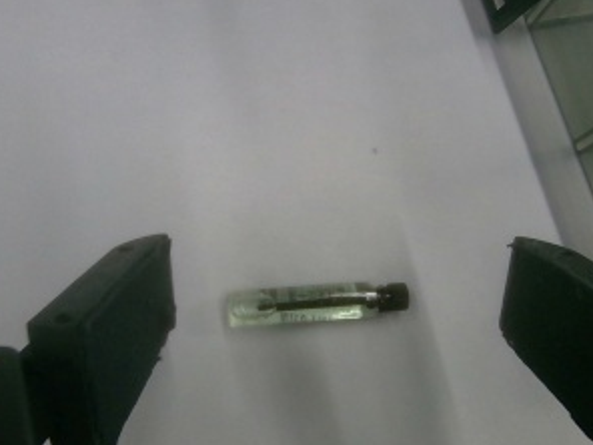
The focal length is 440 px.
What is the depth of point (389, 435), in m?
0.123
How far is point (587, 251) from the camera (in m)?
0.139
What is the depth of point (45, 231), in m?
0.130
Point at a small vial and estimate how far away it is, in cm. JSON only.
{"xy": [331, 303], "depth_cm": 12.6}
